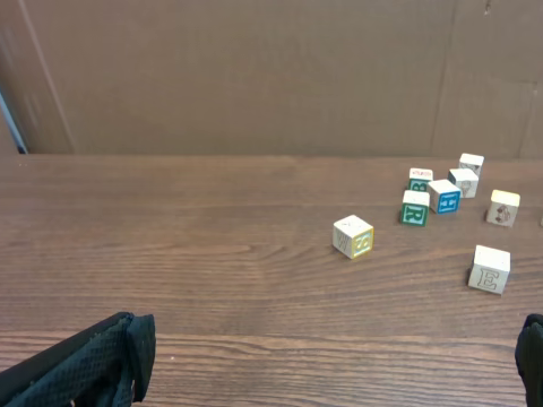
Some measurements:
Operator: To slip past the cream cube near (505, 199) without contact, should the gripper travel along the left or right part of the frame?
Robot: left
Operator: Which way, right or left, is the wrong direction to pan the camera to centre the cream cube near (505, 199)?
Robot: left
